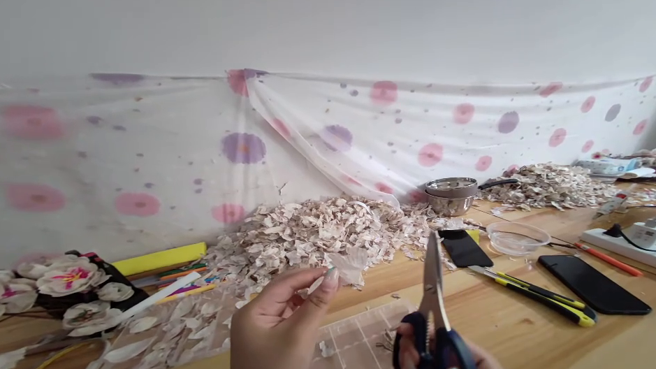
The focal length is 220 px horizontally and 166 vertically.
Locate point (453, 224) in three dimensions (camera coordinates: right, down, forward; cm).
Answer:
(35.1, 14.6, 55.5)

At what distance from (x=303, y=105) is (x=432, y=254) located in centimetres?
51.1

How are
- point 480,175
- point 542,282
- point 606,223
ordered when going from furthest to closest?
1. point 480,175
2. point 606,223
3. point 542,282

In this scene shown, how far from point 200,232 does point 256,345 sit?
0.559 m

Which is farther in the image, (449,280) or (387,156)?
(387,156)

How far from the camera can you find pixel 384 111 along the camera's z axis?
0.601 meters

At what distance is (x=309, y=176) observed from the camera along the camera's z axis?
24.37 inches

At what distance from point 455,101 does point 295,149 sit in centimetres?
50.1

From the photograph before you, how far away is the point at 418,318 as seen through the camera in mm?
160

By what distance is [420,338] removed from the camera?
0.503 feet

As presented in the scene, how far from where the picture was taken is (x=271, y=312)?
5.92 inches

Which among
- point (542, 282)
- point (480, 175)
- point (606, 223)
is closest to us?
point (542, 282)

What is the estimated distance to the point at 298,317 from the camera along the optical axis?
0.470ft

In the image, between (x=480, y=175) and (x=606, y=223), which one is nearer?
(x=606, y=223)

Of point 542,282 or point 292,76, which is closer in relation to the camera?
point 542,282

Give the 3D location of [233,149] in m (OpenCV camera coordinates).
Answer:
(-0.209, -0.101, 0.553)

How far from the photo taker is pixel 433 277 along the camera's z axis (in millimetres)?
158

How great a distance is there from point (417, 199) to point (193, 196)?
649 millimetres

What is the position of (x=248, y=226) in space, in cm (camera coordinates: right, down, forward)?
(-20.2, 15.0, 59.6)

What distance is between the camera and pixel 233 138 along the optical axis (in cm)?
54.5

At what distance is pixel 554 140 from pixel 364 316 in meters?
1.131

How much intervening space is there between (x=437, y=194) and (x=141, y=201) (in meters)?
0.764

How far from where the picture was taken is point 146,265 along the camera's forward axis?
0.529m
